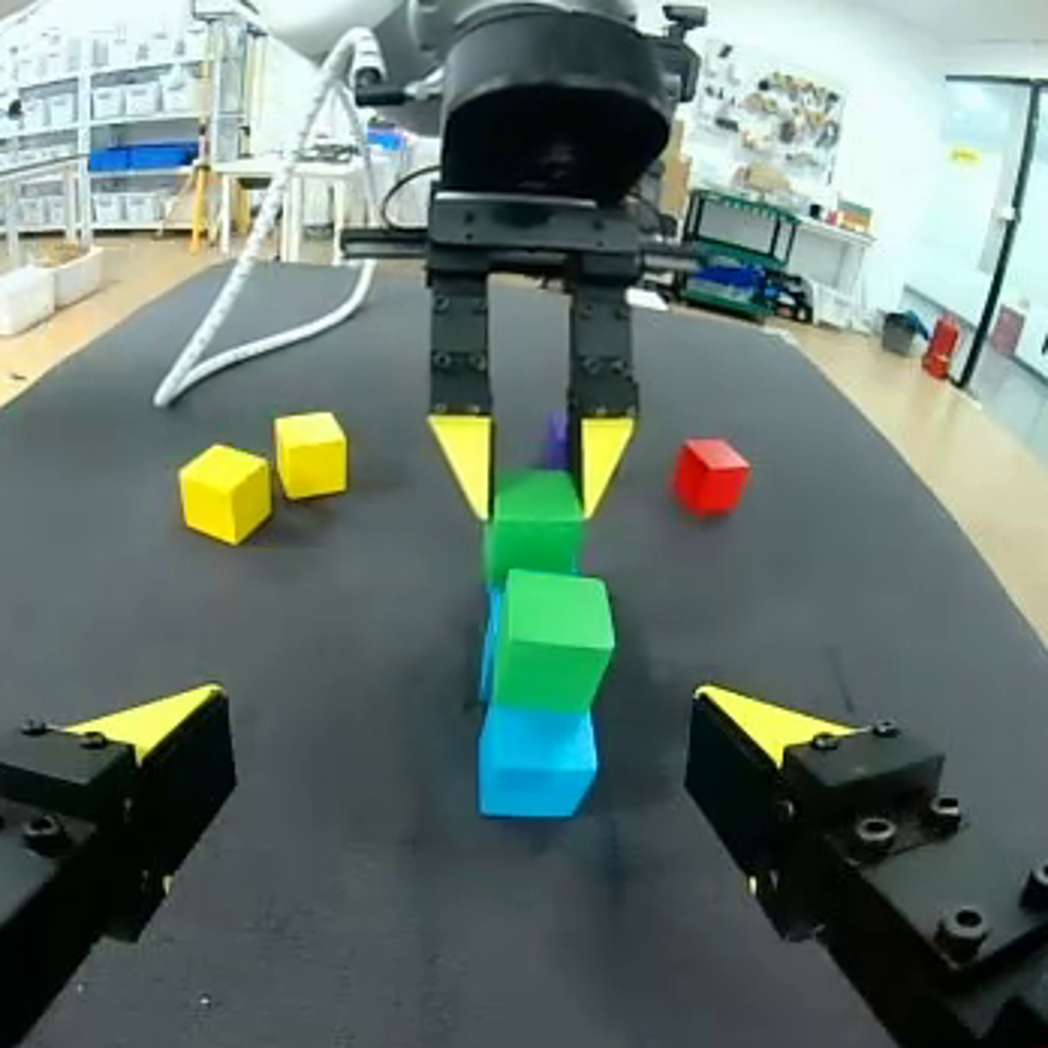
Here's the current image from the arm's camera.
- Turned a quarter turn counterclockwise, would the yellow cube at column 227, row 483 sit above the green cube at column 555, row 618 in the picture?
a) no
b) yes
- a
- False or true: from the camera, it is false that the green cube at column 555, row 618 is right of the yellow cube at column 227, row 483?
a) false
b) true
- a
